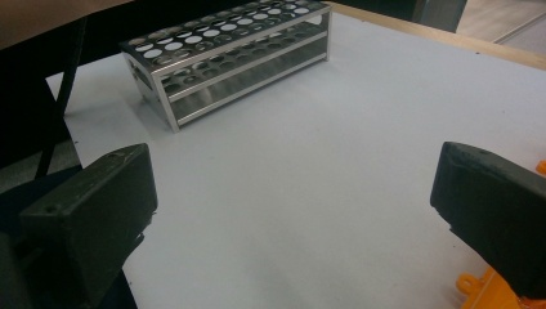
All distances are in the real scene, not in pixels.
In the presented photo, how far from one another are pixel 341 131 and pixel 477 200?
22.1cm

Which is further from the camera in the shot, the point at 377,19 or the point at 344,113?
the point at 377,19

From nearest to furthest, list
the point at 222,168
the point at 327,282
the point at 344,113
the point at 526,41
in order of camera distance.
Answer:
the point at 327,282 → the point at 222,168 → the point at 344,113 → the point at 526,41

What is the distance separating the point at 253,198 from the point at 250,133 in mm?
87

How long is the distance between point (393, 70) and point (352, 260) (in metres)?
0.28

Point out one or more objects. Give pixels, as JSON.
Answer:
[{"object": "metal rack", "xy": [232, 52]}]

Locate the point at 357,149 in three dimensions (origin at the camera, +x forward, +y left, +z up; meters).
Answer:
(0.268, -0.081, 0.004)

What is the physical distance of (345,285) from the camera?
0.18 meters

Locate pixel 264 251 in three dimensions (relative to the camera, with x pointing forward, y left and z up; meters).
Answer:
(0.200, 0.006, -0.070)

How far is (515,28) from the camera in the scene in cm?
206.5

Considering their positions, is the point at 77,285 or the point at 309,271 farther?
the point at 309,271

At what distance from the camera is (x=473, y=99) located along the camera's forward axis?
0.31 m

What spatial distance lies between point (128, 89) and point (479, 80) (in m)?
0.46

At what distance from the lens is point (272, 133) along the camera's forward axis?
29.5 centimetres

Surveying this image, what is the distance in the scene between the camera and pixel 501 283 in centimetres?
12.8

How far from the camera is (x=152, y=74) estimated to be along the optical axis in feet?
0.85

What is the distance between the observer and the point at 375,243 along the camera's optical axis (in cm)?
19.8

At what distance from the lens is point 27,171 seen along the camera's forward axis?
117.1 cm
